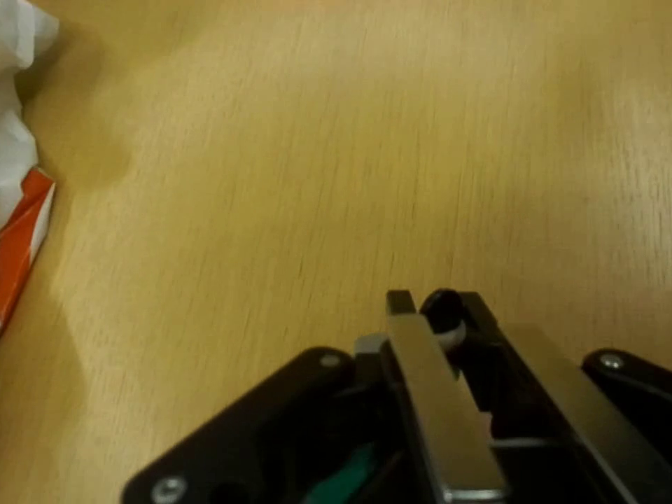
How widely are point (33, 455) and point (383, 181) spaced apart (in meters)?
0.274

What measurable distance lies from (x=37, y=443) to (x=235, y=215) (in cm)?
18.5

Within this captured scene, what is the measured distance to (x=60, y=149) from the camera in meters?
0.388

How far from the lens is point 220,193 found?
0.350 metres

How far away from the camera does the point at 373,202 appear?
32.5 centimetres

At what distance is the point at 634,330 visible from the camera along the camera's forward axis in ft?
0.889

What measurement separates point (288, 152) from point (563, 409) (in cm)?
28.3

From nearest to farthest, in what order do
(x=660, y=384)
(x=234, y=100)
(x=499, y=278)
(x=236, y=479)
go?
(x=236, y=479) → (x=660, y=384) → (x=499, y=278) → (x=234, y=100)

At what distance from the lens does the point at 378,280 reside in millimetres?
308

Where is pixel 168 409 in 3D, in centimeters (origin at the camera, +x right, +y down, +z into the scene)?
(-10.0, 9.4, 30.8)

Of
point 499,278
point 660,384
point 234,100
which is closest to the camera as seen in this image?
point 660,384

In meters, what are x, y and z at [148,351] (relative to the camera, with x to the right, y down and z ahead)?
(-0.117, 0.062, 0.322)

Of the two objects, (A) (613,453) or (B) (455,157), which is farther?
(B) (455,157)

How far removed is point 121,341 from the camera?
1.077ft

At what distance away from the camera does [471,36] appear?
353mm

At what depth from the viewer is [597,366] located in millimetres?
121

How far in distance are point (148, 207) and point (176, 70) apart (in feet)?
0.374

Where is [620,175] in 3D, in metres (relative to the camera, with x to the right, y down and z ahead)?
(0.167, -0.045, 0.300)

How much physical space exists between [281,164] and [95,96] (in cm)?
16.8

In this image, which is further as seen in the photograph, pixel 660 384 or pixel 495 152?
pixel 495 152

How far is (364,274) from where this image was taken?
31.1 cm

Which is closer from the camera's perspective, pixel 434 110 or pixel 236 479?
pixel 236 479

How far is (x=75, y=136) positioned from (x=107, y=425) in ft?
0.704
